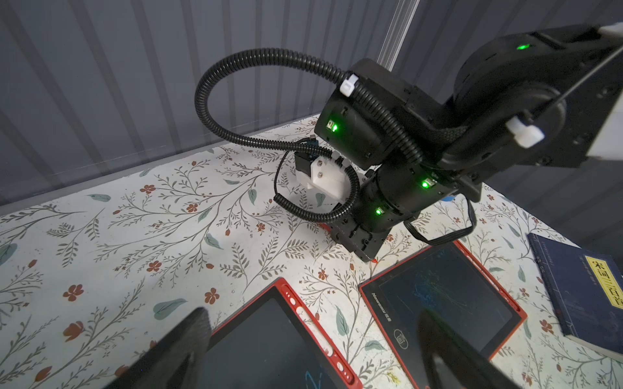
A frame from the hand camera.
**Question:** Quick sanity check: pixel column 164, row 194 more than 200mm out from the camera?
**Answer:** yes

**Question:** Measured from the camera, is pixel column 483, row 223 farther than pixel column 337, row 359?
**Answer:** yes

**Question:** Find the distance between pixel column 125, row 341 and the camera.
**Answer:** 219mm

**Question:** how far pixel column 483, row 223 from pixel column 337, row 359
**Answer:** 386mm

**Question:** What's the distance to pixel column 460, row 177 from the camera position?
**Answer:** 145mm

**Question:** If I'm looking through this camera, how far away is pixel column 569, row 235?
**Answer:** 499mm

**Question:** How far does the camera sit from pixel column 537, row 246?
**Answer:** 414mm

